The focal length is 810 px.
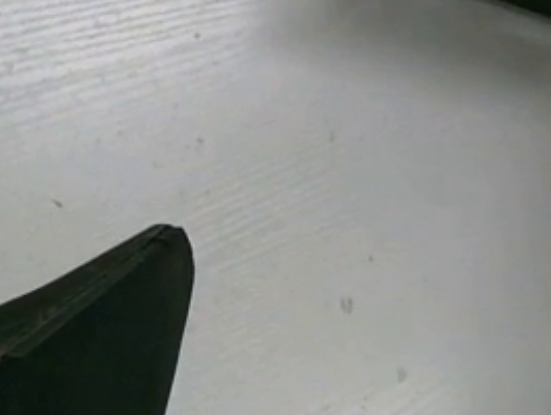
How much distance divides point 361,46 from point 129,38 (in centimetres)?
11.9

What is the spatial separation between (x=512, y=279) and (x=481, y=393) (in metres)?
0.065

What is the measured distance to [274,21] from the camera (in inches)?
15.98

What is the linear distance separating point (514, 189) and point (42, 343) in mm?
385

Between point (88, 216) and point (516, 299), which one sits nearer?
point (88, 216)

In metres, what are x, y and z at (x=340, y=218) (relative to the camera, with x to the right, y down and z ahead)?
(0.033, 0.005, 0.405)

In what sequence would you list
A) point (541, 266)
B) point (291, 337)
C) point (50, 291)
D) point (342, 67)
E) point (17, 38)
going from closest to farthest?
1. point (50, 291)
2. point (17, 38)
3. point (291, 337)
4. point (342, 67)
5. point (541, 266)

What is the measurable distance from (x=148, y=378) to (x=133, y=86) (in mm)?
258

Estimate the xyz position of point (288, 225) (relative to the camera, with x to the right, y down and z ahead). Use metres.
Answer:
(0.007, 0.008, 0.394)

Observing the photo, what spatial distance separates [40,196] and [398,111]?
181 millimetres

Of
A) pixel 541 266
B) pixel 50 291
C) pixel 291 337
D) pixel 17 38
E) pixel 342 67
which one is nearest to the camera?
pixel 50 291

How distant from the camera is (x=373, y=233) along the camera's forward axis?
1.347 ft

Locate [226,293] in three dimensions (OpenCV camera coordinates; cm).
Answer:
(-2.1, 3.8, 37.9)

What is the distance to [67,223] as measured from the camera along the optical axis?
0.358m

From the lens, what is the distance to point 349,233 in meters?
0.406

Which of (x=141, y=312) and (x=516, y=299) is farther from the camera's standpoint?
(x=516, y=299)

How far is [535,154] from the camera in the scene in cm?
45.8

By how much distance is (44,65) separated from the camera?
363mm

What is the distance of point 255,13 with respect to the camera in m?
0.402

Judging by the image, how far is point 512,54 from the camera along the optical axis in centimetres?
46.2

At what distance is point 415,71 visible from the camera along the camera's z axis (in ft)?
1.421

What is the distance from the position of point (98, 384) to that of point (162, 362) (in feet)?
0.090

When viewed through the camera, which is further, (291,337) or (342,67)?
(342,67)
